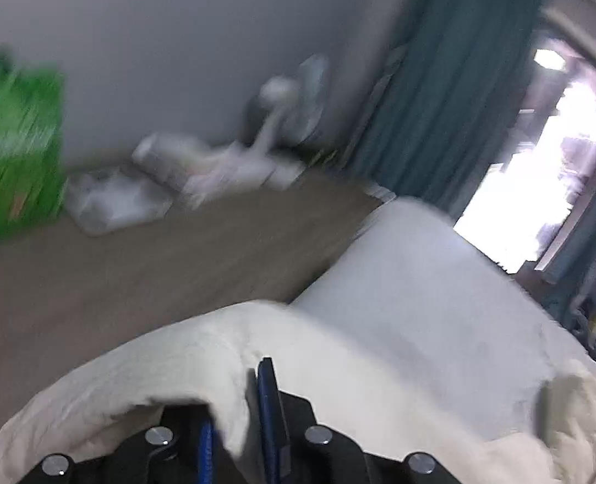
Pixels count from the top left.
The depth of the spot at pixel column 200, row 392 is 8.8 centimetres.
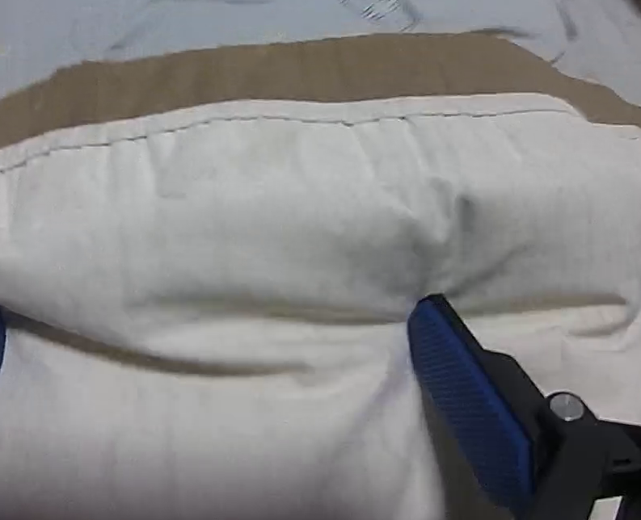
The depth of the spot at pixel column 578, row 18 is 44.8 centimetres.
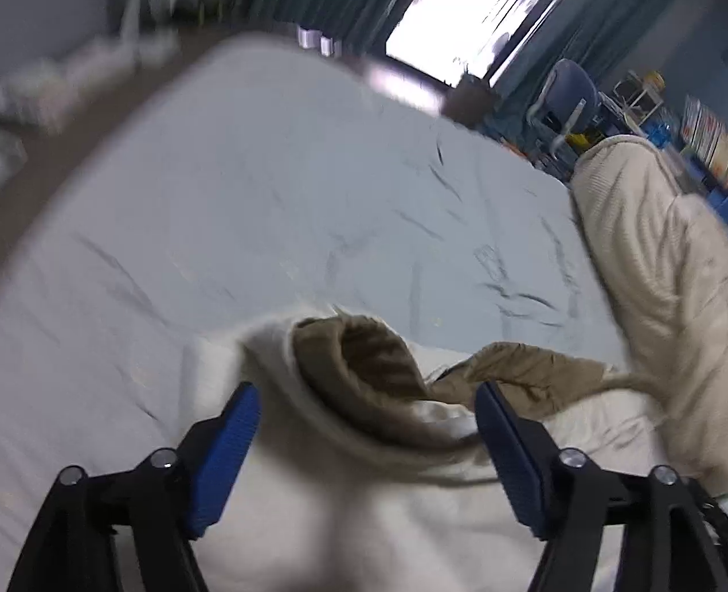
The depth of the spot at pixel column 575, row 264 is 72.0 centimetres.
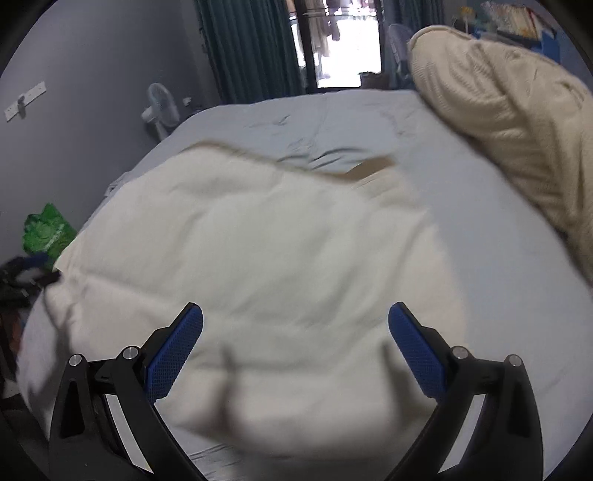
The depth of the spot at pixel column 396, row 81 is 147.6 centimetres.
